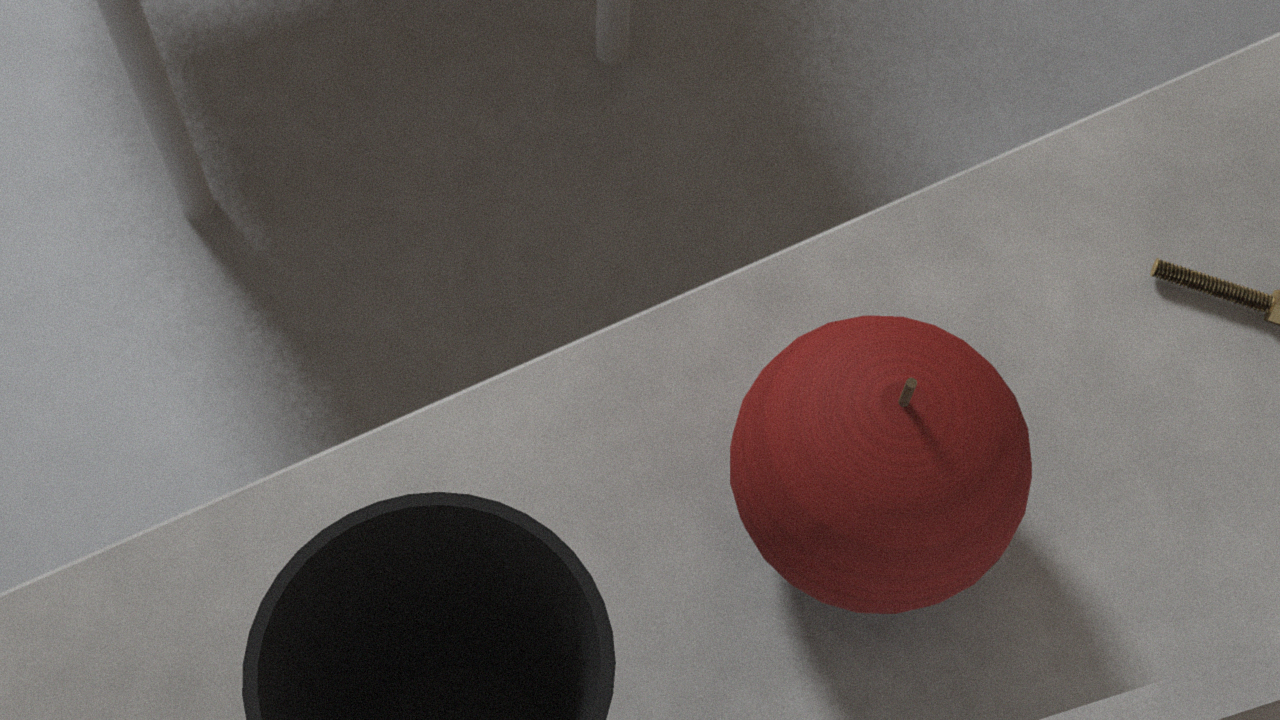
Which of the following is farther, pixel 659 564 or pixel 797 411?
pixel 659 564

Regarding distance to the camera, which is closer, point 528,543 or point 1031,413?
point 528,543

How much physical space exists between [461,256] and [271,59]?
265 millimetres

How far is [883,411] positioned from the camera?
36.3 cm

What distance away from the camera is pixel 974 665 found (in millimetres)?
407

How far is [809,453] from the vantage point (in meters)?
0.364

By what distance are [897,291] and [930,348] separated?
86 millimetres

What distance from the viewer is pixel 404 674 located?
391 mm

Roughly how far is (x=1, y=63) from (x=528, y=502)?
110.6cm

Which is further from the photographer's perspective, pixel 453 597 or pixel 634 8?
pixel 634 8

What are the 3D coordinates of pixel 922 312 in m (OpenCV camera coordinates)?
(0.082, -0.014, 0.456)

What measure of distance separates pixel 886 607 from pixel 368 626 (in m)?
0.124

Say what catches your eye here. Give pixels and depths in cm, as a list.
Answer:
- bolt (1220, 289): 45.6 cm

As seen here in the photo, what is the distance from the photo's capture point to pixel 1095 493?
0.431 meters

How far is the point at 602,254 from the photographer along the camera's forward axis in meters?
1.283

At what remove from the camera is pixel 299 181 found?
1.306 m

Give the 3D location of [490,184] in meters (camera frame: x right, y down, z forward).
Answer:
(-0.125, -0.147, 1.311)

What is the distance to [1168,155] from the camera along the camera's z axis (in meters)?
0.485
